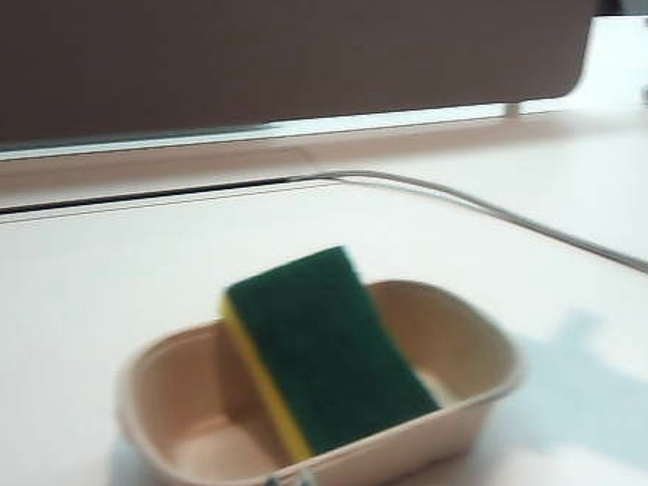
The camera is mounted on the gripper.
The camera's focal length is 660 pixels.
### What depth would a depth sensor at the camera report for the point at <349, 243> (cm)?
approximately 51.9 cm

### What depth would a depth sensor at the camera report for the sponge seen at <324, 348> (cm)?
approximately 30.7 cm

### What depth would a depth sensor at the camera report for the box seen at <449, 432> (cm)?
approximately 29.2 cm

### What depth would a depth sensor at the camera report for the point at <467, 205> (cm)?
approximately 58.8 cm

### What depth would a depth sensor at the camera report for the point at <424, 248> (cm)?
approximately 51.7 cm

